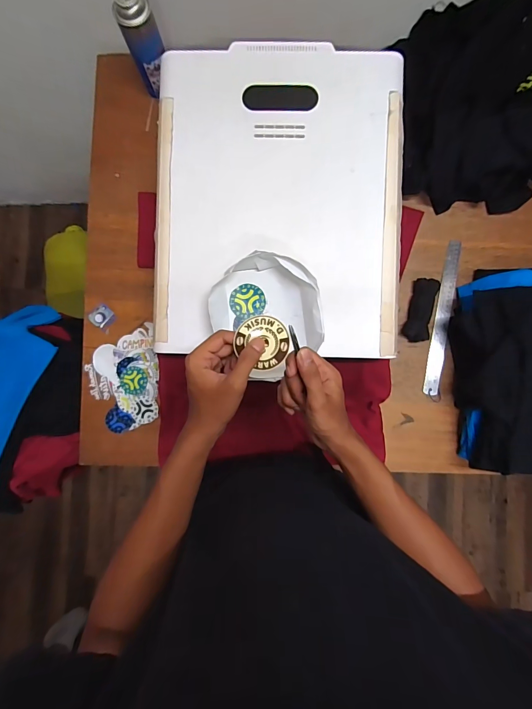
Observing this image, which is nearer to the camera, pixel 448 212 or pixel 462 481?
pixel 448 212

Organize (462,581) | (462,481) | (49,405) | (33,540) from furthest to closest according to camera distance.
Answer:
1. (33,540)
2. (462,481)
3. (49,405)
4. (462,581)

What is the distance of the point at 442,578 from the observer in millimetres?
375

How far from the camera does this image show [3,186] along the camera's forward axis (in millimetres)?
1477

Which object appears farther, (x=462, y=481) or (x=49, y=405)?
(x=462, y=481)

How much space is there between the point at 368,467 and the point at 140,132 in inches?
32.45

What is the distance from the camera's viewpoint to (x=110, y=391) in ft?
2.319

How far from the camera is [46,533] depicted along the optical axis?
1.493 metres

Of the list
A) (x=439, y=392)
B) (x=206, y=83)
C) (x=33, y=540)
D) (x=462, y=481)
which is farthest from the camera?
(x=33, y=540)

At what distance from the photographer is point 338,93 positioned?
1.794 ft

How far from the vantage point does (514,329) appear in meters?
0.587

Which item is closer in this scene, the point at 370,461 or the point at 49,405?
the point at 370,461

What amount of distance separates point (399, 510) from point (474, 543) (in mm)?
1429

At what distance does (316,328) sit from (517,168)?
1.751 feet

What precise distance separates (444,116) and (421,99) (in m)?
0.082

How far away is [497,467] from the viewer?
1.996 feet

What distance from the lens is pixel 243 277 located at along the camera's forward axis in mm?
550

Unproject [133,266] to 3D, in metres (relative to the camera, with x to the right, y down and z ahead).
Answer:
(-0.289, -0.192, 0.736)

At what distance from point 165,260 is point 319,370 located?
0.322m

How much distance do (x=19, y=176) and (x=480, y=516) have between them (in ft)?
8.219

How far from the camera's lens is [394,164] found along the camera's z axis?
0.547m

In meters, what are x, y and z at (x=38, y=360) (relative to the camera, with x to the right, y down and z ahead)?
(-0.587, 0.016, 0.874)

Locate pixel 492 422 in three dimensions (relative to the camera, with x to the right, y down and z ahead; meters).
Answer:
(0.408, 0.122, 0.609)
